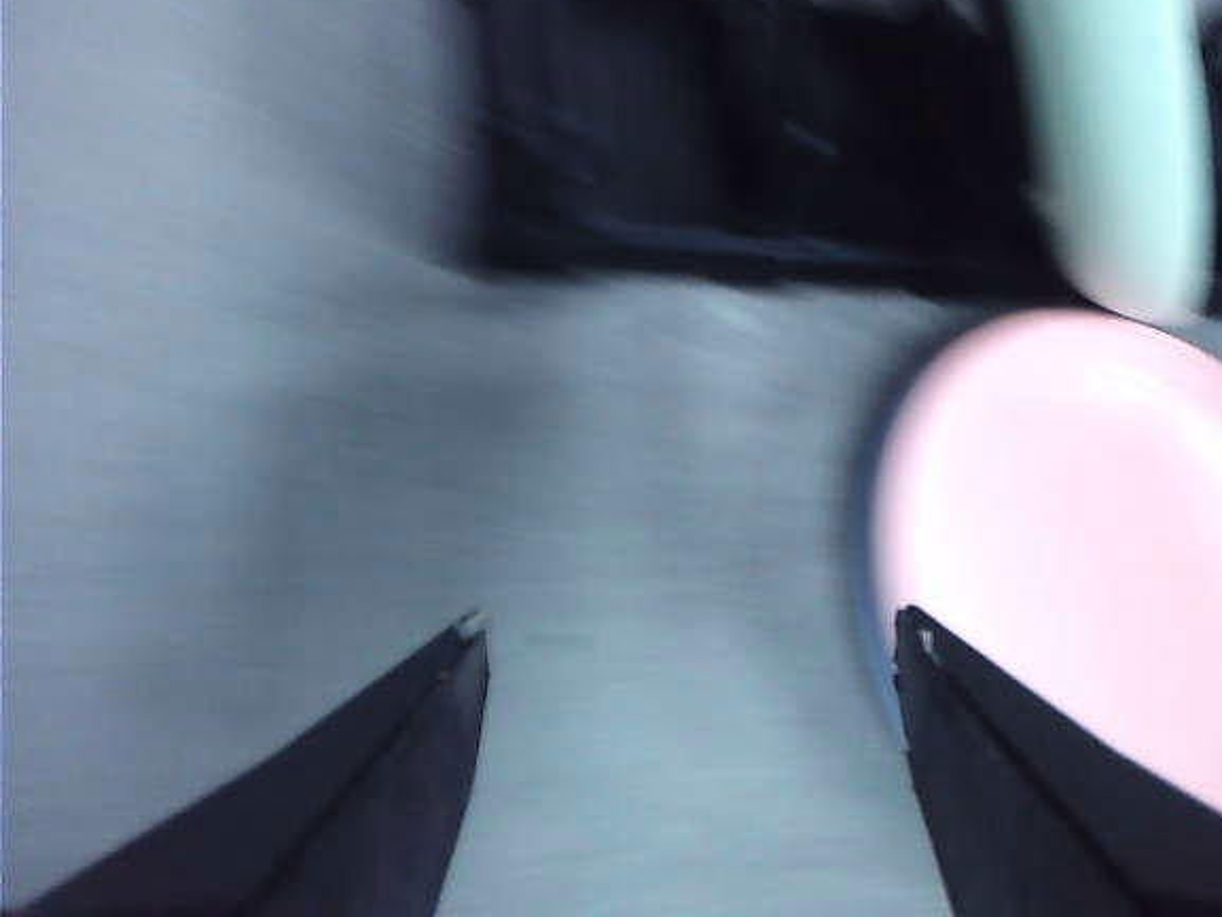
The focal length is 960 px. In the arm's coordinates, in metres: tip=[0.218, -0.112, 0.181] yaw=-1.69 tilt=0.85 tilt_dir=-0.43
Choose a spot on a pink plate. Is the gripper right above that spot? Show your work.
Pink plate: pixel (1104, 509)
Spot straight below the gripper: (508, 757)
Gap right in the picture ≈ 0.207 m
Gap up in the picture ≈ 0.089 m
Picture right, in the arm's axes = (cos(yaw), sin(yaw)) = (cos(-1.69), sin(-1.69)) = (-0.119, -0.993)
Picture up, in the arm's axes = (-sin(yaw), cos(yaw)) = (0.993, -0.119)
Move = gap right × picture right + gap up × picture up = 0.207 × (-0.119, -0.993) + 0.089 × (0.993, -0.119) = (0.064, -0.216) m
Target = tip + move = (0.218, -0.112) + (0.064, -0.216) = (0.282, -0.328) m
Distance to move = √(0.064² + (-0.216)²) = 0.225 m
Lined up (within 0.02 m)? 0.225 ≥ 0.02, so no
